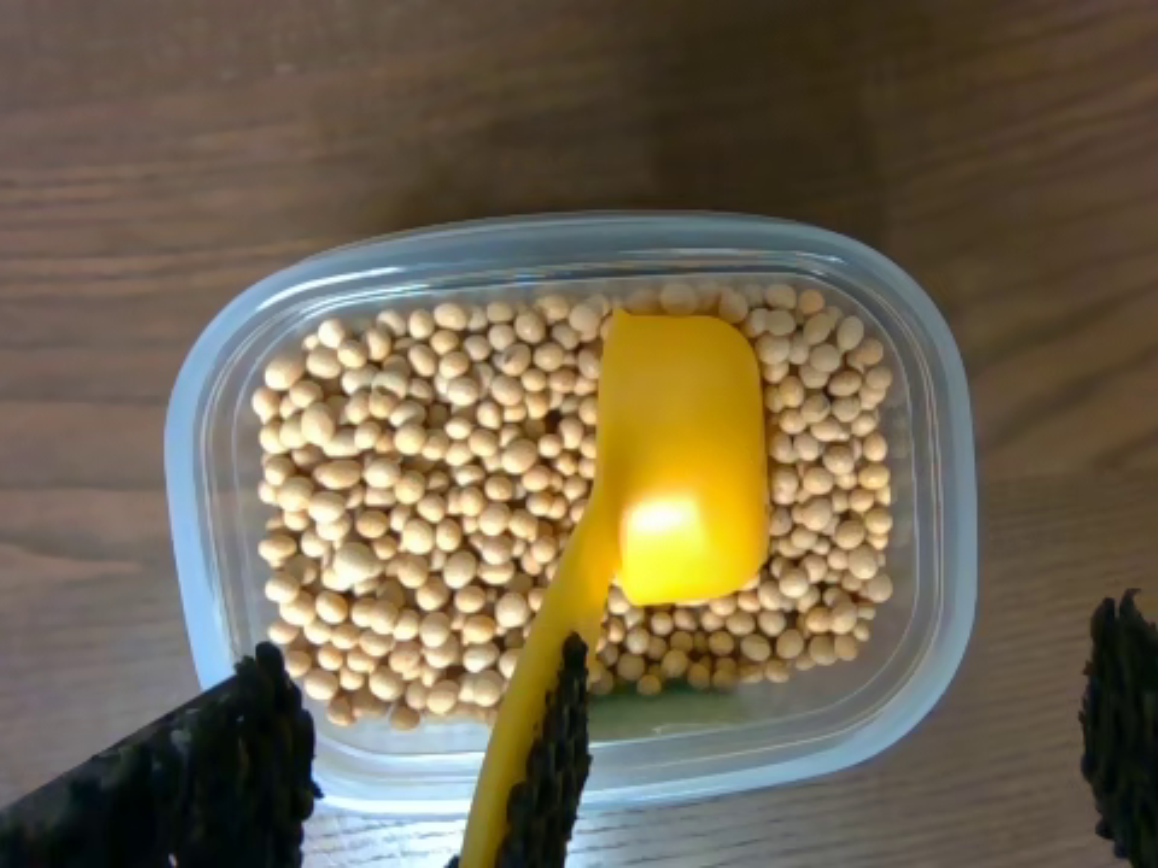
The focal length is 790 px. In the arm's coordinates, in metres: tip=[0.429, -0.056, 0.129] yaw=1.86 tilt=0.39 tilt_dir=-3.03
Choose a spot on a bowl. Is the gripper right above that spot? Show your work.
Bowl: pixel (688, 746)
Where the gripper would land: (651, 590)
Offset right in the picture ≈ 0.008 m
Offset up in the picture ≈ -0.035 m
Picture right, in the arm's axes = (cos(yaw), sin(yaw)) = (cos(1.86), sin(1.86)) = (-0.285, 0.958)
Picture up, in the arm's axes = (-sin(yaw), cos(yaw)) = (-0.958, -0.285)
Move = offset right · picture right + offset up · picture up = 0.008 · (-0.285, 0.958) + (-0.035) · (-0.958, -0.285) = (0.031, 0.018) m
Target = tip + move = (0.429, -0.056) + (0.031, 0.018) = (0.460, -0.038) m
Distance to move = √(0.031² + 0.018²) = 0.036 m
Lined up (within 0.02 m)? 0.036 ≥ 0.02, so no
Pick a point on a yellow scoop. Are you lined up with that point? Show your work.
Yellow scoop: pixel (671, 526)
Where the gripper would land: (651, 590)
Offset right in the picture ≈ 0.003 m
Offset up in the picture ≈ 0.014 m
Picture right, in the arm's axes = (cos(yaw), sin(yaw)) = (cos(1.86), sin(1.86)) = (-0.285, 0.958)
Picture up, in the arm's axes = (-sin(yaw), cos(yaw)) = (-0.958, -0.285)
Move = offset right · picture right + offset up · picture up = 0.003 · (-0.285, 0.958) + 0.014 · (-0.958, -0.285) = (-0.014, -0.001) m
Target = tip + move = (0.429, -0.056) + (-0.014, -0.001) = (0.415, -0.057) m
Distance to move = √((-0.014)² + (-0.001)²) = 0.014 m
Lined up (within 0.02 m)? 0.014 < 0.02, so yes
